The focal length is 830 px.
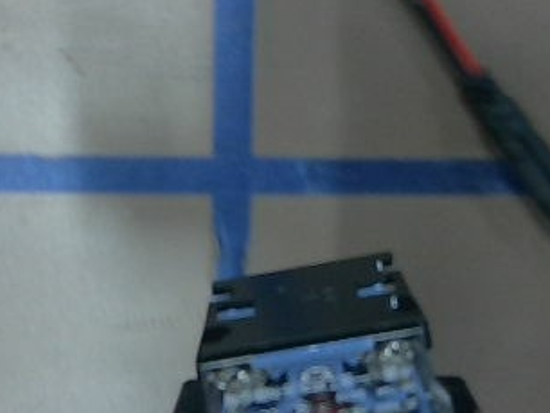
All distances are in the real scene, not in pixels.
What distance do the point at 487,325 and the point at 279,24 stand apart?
104 millimetres

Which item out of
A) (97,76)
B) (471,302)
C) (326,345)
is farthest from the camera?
(471,302)

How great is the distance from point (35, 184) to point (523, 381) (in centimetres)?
14.8

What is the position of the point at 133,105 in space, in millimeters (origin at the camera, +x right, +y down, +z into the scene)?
(-37, -26, 214)

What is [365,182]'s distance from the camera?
0.741 ft

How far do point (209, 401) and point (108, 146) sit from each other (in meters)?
0.106

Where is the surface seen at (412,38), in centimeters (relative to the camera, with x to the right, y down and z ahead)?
(3.6, -4.4, 21.5)

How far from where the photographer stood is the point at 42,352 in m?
0.232

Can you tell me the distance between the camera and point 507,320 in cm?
24.1

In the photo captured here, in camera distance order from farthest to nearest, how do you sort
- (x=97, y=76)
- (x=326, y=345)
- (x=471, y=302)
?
1. (x=471, y=302)
2. (x=97, y=76)
3. (x=326, y=345)

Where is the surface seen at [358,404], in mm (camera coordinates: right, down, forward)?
(12, 28, 124)

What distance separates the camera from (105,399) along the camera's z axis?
238 millimetres

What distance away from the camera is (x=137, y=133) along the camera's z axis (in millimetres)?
216

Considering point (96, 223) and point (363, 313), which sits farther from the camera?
point (96, 223)

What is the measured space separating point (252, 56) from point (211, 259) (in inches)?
2.22

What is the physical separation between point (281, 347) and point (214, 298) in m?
0.025

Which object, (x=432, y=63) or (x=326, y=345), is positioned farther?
(x=432, y=63)

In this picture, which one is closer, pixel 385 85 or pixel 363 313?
pixel 363 313

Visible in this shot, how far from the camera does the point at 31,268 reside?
0.736 ft

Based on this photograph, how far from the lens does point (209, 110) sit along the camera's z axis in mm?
216

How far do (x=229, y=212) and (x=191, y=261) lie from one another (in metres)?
0.017

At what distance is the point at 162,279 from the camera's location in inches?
9.00

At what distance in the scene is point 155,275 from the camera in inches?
8.98
